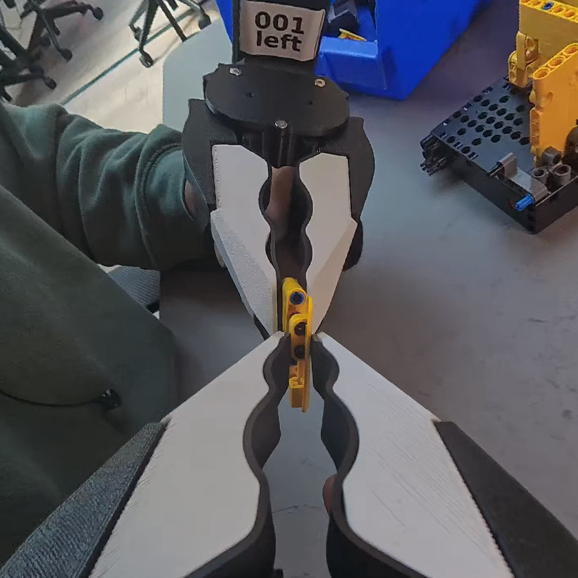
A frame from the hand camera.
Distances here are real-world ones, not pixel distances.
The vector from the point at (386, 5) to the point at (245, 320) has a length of 23 cm.
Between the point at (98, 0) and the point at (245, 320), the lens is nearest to the point at (245, 320).
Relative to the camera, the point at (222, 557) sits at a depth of 6 cm.
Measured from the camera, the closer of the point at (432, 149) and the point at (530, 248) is the point at (530, 248).
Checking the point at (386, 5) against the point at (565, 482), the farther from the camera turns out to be the point at (386, 5).
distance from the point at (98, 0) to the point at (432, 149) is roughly 430 cm
